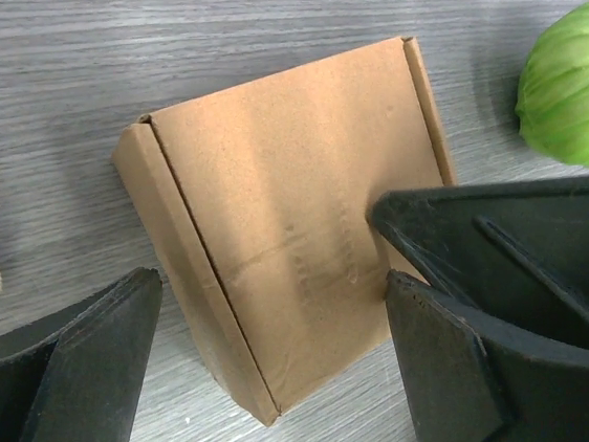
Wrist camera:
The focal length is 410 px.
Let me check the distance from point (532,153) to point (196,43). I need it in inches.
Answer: 9.6 inches
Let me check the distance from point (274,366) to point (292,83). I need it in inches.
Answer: 3.5 inches
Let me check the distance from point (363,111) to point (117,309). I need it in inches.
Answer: 3.9 inches
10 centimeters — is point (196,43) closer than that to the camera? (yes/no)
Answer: No
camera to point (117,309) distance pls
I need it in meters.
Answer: 0.108 meters
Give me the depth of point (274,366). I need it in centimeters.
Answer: 12.6 centimeters
